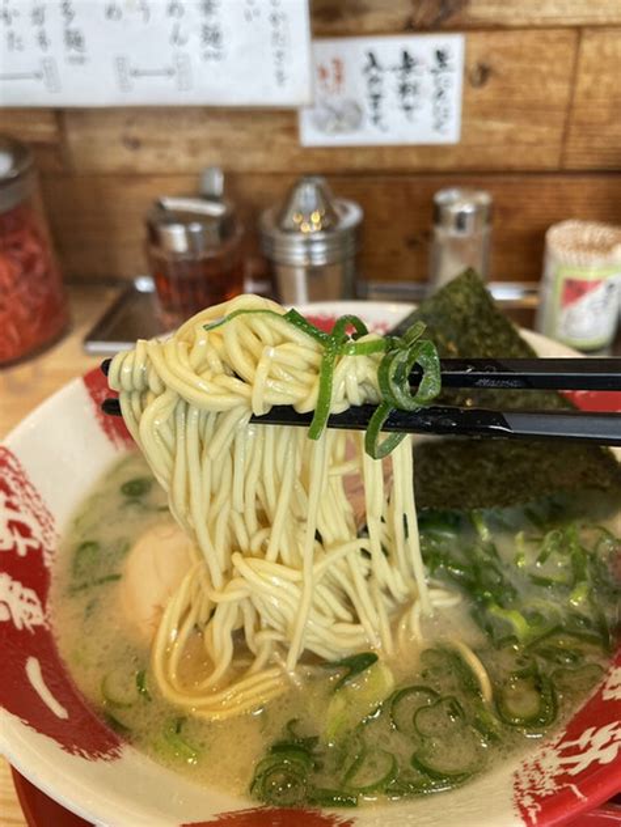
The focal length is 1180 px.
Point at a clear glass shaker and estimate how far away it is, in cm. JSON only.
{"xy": [460, 234], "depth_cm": 85.4}
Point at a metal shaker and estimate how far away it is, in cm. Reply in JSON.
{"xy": [312, 244], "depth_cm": 85.2}
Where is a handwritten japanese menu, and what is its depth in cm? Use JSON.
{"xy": [385, 92], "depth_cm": 85.0}
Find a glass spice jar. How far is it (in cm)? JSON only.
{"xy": [194, 250], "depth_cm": 85.1}
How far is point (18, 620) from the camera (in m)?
0.646
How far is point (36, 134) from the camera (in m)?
0.897
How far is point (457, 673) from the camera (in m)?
0.645
